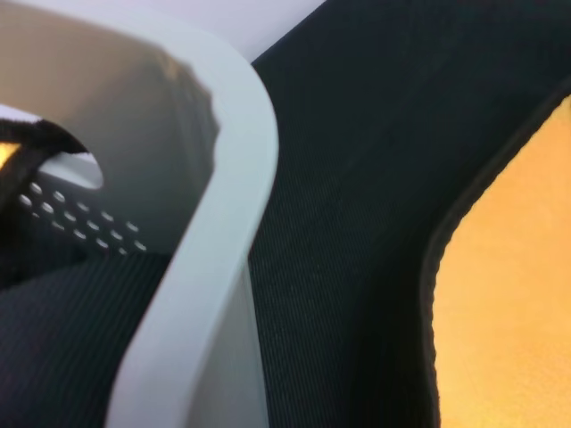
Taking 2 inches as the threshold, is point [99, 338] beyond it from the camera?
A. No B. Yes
B.
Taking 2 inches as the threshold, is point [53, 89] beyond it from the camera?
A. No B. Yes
B.
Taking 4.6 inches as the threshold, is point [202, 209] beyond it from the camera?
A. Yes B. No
B.
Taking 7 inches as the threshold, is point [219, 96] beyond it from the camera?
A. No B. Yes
A.
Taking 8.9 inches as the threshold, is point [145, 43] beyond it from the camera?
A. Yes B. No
B.
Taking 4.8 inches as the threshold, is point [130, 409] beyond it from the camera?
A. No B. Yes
A.
